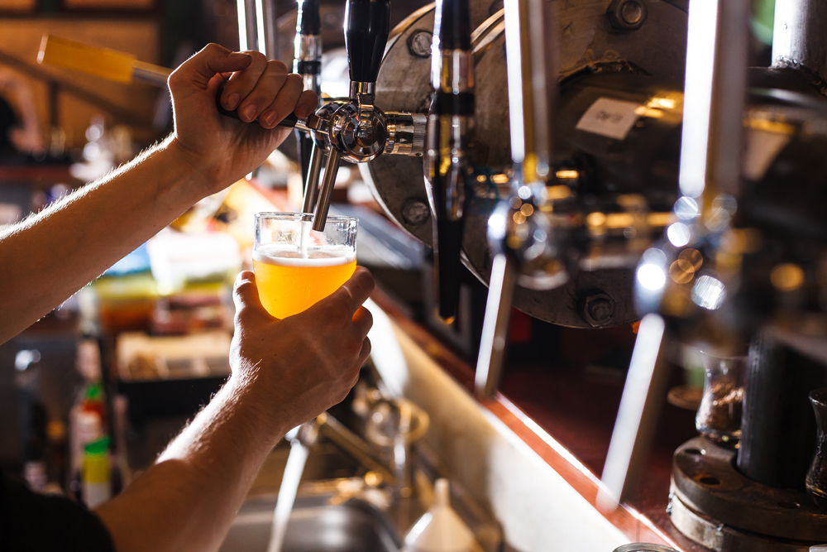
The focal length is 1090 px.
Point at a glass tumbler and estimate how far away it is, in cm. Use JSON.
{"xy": [722, 398], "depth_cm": 140.9}
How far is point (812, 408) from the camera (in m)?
1.255
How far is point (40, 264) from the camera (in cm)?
147.7
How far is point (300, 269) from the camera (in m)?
1.338
